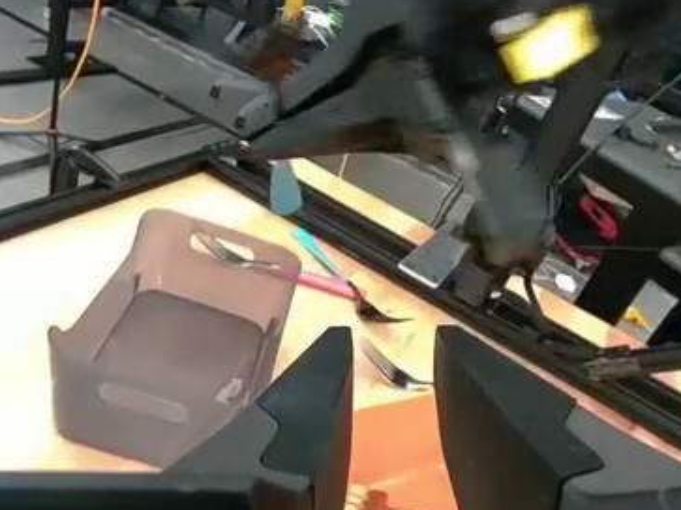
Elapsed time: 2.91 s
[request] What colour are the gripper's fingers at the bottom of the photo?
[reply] The gripper's fingers are black.
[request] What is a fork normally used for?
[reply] Eating food
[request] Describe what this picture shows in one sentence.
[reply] A black gripper is held over a light wooden table with a translucent bin, some forks and an orange item on it, while a blurry robot arm and other equipment can be seen behind.
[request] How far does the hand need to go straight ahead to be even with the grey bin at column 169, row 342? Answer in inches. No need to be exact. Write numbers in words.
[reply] thirteen inches
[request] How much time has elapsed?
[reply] The elapsed time is 2.91 s.
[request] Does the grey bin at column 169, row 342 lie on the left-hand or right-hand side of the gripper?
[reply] left
